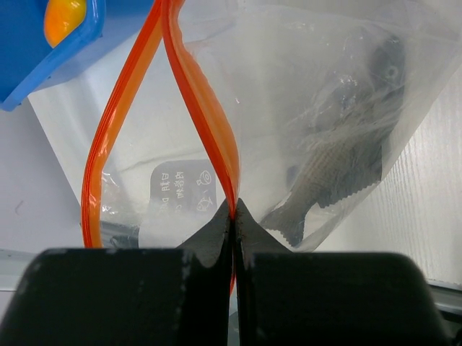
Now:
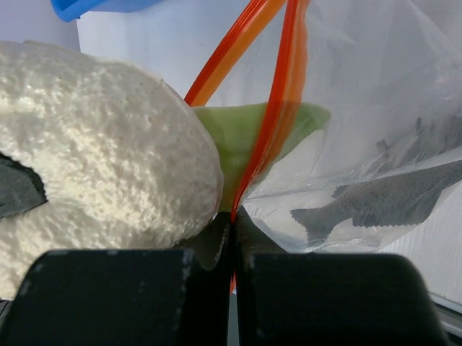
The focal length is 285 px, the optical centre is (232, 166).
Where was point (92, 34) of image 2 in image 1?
[45, 105]
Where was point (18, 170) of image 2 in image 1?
moved
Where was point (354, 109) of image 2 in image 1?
[287, 123]
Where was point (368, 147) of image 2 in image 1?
[309, 154]
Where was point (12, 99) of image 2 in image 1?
moved
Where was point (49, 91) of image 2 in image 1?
out of view
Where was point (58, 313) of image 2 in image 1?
on the gripper
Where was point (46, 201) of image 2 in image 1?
out of view
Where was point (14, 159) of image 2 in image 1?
out of view
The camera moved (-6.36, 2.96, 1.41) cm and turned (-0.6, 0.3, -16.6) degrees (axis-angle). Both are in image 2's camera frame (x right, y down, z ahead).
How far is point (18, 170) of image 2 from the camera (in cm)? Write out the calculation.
Match in image 1: it moved, so can't triangulate
Depth: about 8.4 cm
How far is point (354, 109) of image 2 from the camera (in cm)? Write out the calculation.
Match in image 1: (287, 123)
Lens distortion: small
Corrected for the turn = (287, 123) rotated by (0.6, -0.3, 16.6) degrees = (296, 137)
Parallax in x = 296 - 354 = -58 px
Pixels from centre = 296 - 232 = 64 px
Depth = (focal length * move right - pixels from centre * move ahead) / parallax = (285 * (-6.36) - 64 * 1.41) / (-58) = (-1812.6 - 90.24) / (-58) = -1902.84 / (-58) = 32.8 cm
